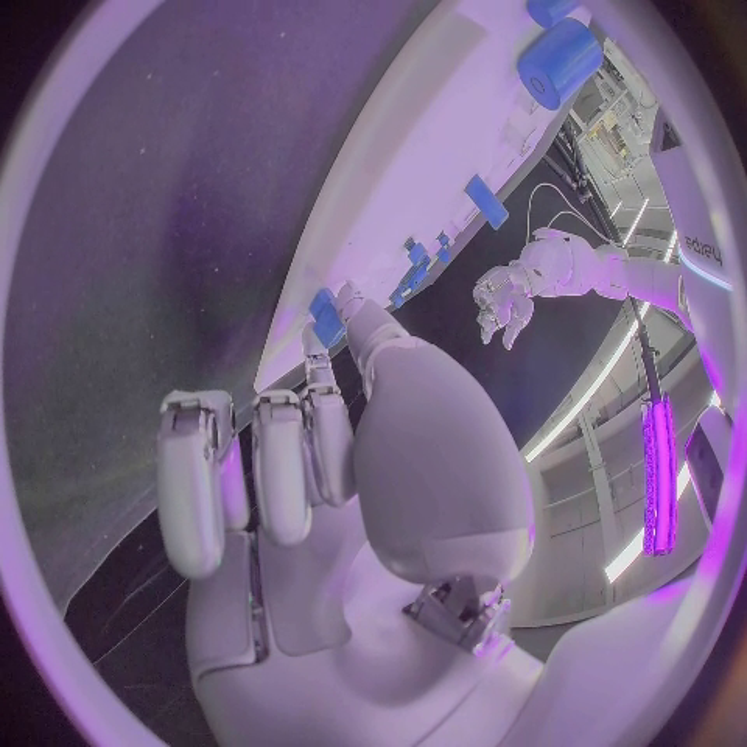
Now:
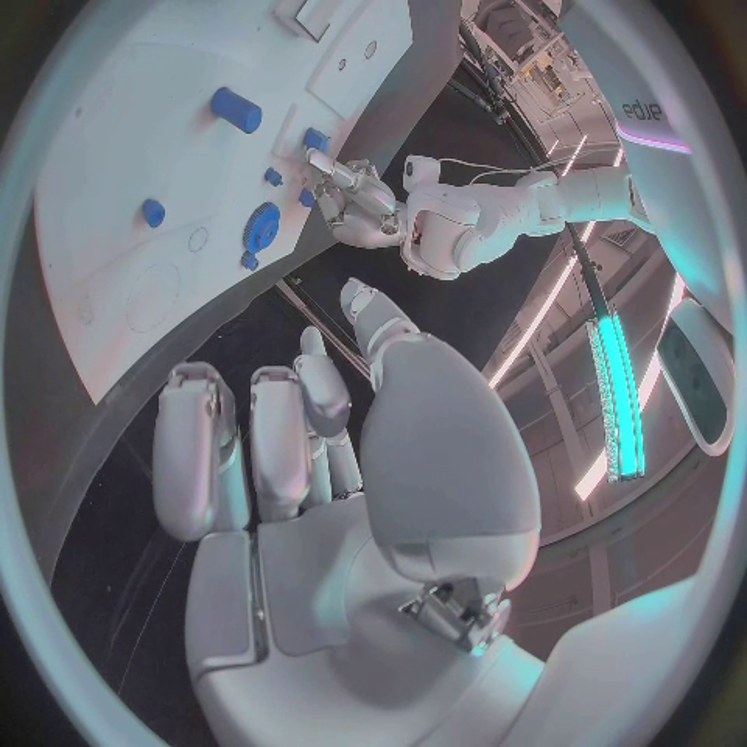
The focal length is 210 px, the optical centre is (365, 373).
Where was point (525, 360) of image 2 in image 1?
[573, 430]
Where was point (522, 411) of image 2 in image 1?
[562, 484]
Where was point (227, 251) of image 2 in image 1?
[386, 290]
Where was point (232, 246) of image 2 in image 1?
[390, 287]
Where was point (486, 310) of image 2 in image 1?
[546, 376]
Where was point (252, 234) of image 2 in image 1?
[409, 282]
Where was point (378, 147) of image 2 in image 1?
hidden
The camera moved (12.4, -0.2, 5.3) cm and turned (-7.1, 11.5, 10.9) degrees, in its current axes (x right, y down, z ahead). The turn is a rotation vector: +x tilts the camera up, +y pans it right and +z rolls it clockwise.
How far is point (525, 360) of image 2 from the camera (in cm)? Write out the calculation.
Match in image 1: (573, 430)
Lens distortion: too large to triangulate
Depth by eye ≈ 228.8 cm
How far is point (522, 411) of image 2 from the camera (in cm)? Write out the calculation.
Match in image 1: (562, 484)
Lens distortion: too large to triangulate
Depth by eye ≈ 226.1 cm
